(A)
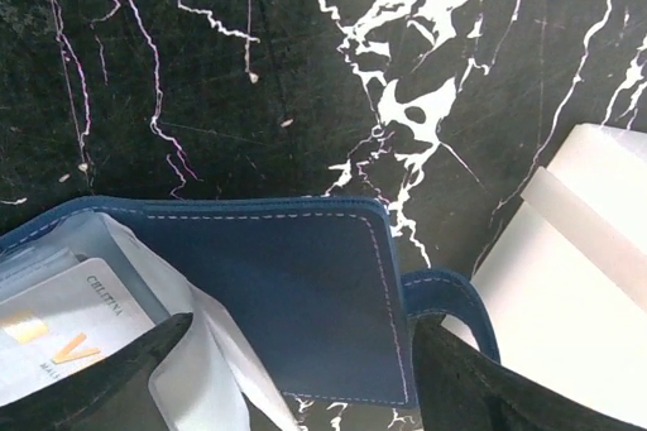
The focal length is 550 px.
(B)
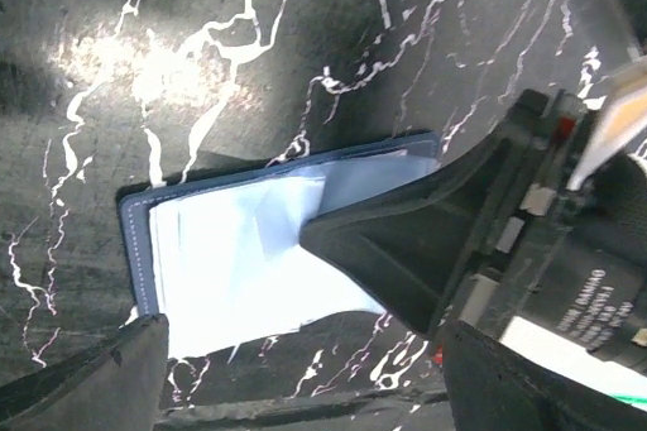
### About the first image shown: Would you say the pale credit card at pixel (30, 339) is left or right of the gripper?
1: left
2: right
1

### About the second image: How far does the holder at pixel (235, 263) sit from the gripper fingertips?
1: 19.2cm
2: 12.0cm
2

